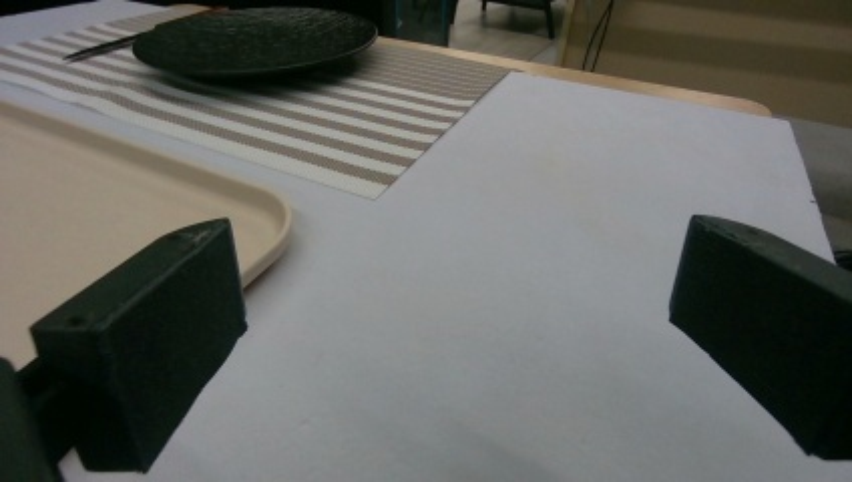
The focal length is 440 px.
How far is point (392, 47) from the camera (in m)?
0.440
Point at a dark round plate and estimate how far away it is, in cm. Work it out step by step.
Position in the image: (252, 41)
Endpoints: (133, 49), (376, 35)
Span in pixels = sqrt((376 - 133)**2 + (49 - 35)**2) = 243 px
Actual span ~ 20.5 cm
Depth = focal length * actual span / span in pixels = 440 * 20.5 / 243 = 37.1 cm
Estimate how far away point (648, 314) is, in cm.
17.7
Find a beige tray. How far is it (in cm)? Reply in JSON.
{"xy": [95, 195], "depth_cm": 22.9}
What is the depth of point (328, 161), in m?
0.266
